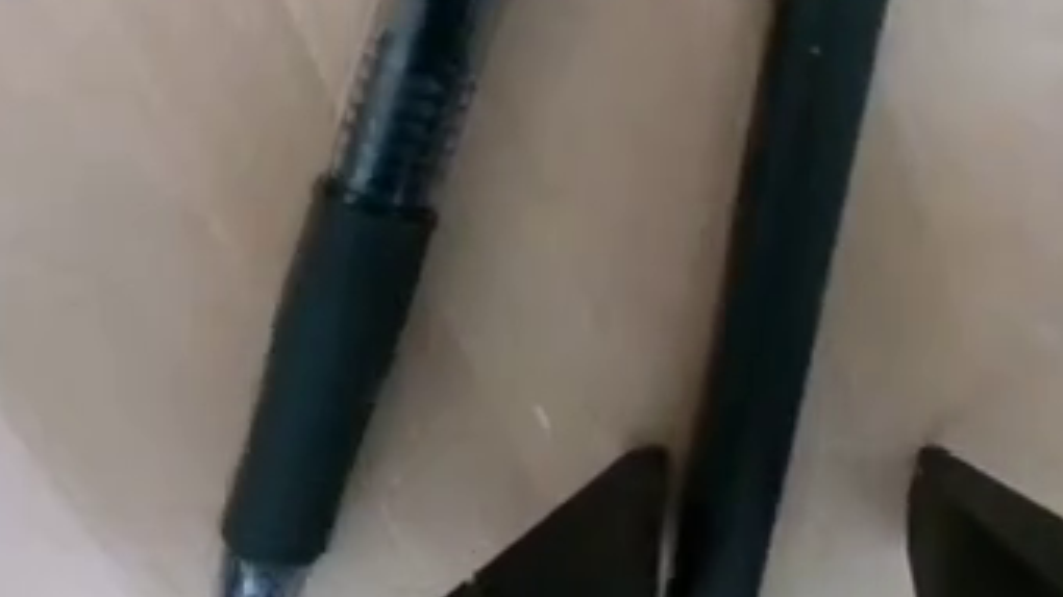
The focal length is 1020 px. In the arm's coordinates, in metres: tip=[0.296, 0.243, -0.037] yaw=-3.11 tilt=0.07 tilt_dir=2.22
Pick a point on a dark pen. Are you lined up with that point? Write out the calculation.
Dark pen: pixel (367, 232)
Going straight down, the gripper lands at: (776, 491)
Offset right in the image ≈ -0.038 m
Offset up in the image ≈ 0.032 m
Image right, in the arm's axes = (cos(yaw), sin(yaw)) = (cos(-3.11), sin(-3.11)) = (-1.000, -0.032)
Image up, in the arm's axes = (-sin(yaw), cos(yaw)) = (0.032, -1.000)
Move = offset right · image right + offset up · image up = -0.038 · (-1.000, -0.032) + 0.032 · (0.032, -1.000) = (0.039, -0.031) m
Goal = tip + move = (0.296, 0.243) + (0.039, -0.031) = (0.335, 0.212) m
Length of the move = √(0.039² + (-0.031)²) = 0.050 m
Lined up (within 0.02 m)? 0.050 ≥ 0.02, so no
